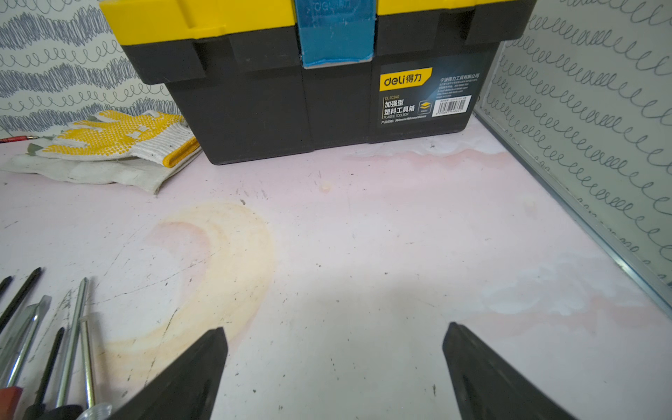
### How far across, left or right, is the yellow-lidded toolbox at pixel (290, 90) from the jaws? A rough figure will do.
Roughly 4cm to the left.

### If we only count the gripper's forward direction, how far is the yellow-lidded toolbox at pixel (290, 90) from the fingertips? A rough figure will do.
It's 20cm.

